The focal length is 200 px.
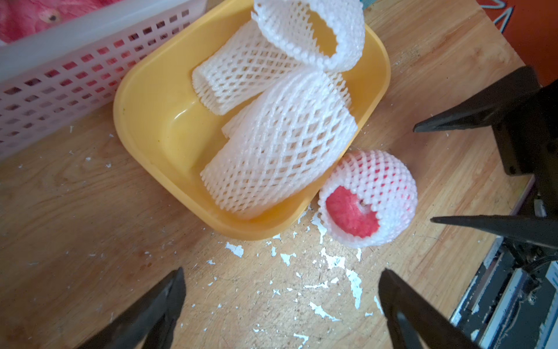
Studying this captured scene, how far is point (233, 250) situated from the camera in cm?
19.6

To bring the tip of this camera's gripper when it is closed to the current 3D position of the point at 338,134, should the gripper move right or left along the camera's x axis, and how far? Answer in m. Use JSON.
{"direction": "right", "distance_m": 0.036}

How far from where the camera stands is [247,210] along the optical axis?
17.4 centimetres

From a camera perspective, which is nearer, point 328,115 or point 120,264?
point 328,115

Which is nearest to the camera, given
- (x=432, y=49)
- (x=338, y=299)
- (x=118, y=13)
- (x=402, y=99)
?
(x=118, y=13)

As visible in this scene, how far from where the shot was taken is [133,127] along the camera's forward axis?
14.6 centimetres

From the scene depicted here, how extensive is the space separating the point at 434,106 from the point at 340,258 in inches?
10.50

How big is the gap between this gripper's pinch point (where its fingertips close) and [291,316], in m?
0.135

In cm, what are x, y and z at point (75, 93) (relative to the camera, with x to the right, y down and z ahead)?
(-15.9, -5.4, 15.0)

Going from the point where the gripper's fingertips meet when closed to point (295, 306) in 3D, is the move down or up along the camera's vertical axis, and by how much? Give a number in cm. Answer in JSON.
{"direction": "down", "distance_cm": 8.1}

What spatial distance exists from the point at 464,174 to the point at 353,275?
23.0cm

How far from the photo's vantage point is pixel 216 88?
174mm

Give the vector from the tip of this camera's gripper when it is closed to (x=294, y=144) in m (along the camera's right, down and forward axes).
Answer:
(0.008, -0.065, 0.033)

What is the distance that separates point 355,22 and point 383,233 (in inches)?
6.26

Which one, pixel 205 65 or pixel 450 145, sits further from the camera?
pixel 450 145

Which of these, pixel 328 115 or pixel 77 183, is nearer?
pixel 328 115

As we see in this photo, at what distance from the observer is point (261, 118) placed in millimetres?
135

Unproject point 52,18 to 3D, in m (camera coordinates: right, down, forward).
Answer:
(-0.164, -0.100, 0.139)

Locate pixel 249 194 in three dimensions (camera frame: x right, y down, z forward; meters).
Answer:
(-0.027, 0.020, 0.163)

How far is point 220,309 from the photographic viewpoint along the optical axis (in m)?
0.183

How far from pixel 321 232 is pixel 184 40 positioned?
21.6 centimetres

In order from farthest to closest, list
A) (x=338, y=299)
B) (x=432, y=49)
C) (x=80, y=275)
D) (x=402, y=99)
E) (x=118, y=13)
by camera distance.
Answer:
(x=432, y=49), (x=402, y=99), (x=338, y=299), (x=80, y=275), (x=118, y=13)

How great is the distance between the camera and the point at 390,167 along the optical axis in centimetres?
17.5

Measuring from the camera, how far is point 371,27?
30.8cm

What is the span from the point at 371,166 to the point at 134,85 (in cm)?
20.0

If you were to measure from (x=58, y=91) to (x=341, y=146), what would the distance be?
0.667 ft
